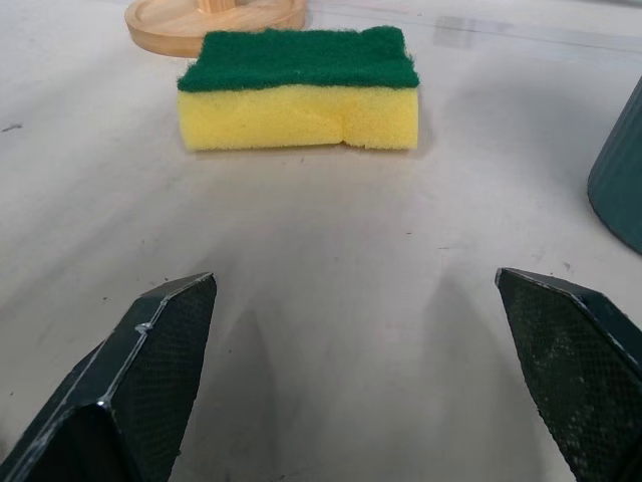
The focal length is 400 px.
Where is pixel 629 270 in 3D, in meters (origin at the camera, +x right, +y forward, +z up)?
(0.099, 0.123, -0.009)

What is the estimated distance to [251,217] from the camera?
5.63 inches

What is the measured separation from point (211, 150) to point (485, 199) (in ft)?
0.375

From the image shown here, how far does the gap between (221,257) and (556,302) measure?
0.307 ft

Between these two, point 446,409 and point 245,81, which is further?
point 245,81

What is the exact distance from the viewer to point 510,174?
15.6 centimetres

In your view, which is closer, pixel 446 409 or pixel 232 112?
pixel 446 409

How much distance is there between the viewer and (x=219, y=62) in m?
0.169

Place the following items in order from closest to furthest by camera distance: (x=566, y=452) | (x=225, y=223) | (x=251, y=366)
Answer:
(x=566, y=452), (x=251, y=366), (x=225, y=223)

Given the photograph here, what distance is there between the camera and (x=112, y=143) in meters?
0.177

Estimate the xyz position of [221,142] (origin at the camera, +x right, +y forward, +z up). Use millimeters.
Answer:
(-39, 165, 41)

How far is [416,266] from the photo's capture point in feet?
0.409

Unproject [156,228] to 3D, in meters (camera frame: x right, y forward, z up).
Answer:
(-0.056, 0.139, 0.004)

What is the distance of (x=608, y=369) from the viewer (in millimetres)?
63

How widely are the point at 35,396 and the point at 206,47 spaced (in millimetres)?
152

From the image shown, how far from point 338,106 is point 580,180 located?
9.9 centimetres

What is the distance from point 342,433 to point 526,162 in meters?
0.130

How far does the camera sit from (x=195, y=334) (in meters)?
0.082

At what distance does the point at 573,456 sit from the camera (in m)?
0.070

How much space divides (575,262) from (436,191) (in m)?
0.052

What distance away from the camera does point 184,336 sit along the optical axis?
0.077 metres

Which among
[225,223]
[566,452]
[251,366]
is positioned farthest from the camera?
[225,223]
